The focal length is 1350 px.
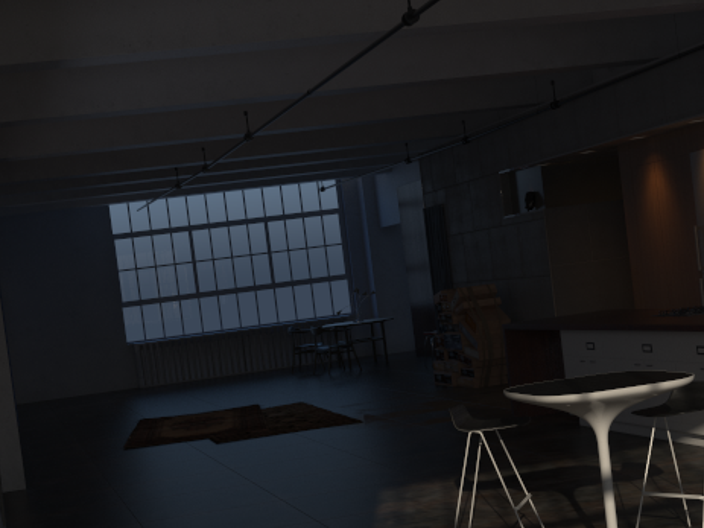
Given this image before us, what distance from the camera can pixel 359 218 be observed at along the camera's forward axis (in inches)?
1068

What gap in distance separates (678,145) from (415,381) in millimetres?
6406

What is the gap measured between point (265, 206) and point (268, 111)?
34.6 ft

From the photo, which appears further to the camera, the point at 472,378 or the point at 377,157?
the point at 377,157

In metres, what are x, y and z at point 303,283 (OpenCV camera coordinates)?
(-0.98, 0.40, 26.87)

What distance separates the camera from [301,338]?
26.5 metres

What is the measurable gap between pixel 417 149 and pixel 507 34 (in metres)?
7.71

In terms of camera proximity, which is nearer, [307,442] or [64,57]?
[64,57]

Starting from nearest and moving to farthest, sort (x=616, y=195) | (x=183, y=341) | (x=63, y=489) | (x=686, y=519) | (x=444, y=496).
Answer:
1. (x=686, y=519)
2. (x=444, y=496)
3. (x=63, y=489)
4. (x=616, y=195)
5. (x=183, y=341)

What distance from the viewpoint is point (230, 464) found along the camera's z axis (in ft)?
41.3

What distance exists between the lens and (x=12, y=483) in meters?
12.5

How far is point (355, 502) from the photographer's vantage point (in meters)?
9.66

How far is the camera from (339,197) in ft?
89.0

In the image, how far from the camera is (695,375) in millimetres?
10304

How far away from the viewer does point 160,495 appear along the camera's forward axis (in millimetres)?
11148

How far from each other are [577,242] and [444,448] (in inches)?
213

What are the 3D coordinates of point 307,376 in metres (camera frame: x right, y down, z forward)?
(-0.76, 1.94, 23.17)

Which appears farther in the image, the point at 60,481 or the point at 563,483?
the point at 60,481

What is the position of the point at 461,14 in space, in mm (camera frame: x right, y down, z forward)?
(840, -1932, 10749)

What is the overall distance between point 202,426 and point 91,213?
10.4 metres

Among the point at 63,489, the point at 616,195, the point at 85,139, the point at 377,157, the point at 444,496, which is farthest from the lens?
the point at 377,157

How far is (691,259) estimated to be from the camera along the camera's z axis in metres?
14.4

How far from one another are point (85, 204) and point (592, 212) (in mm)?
10630
